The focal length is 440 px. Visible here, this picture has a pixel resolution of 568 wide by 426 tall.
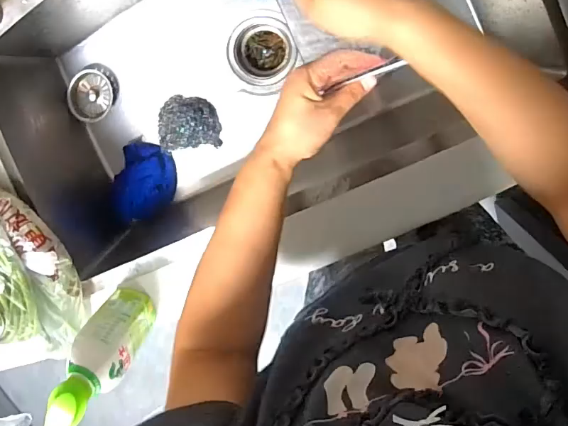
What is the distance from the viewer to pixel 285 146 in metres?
0.371

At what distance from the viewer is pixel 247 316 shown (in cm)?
36.3

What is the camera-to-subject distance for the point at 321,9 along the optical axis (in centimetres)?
30.3

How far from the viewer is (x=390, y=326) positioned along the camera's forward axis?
324mm

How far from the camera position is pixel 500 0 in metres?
0.486

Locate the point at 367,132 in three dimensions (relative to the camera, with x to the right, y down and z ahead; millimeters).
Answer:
(117, -113, 597)

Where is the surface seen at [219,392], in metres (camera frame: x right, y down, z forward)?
(-0.053, 0.144, 0.326)

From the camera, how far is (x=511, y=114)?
265 mm

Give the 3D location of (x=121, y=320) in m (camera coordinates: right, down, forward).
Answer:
(-0.198, 0.133, 0.497)

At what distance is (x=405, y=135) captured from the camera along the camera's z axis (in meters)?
0.562

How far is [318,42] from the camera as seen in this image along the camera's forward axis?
356 mm

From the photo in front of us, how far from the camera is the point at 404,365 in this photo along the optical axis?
0.281 meters
